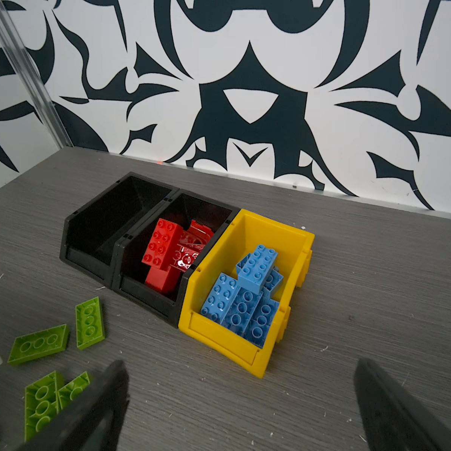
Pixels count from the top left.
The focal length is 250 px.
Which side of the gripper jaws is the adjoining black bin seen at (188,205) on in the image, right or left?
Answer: Left
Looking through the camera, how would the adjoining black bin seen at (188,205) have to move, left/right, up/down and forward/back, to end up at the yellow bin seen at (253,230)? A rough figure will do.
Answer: 114 mm to the right, 42 mm down and 51 mm back
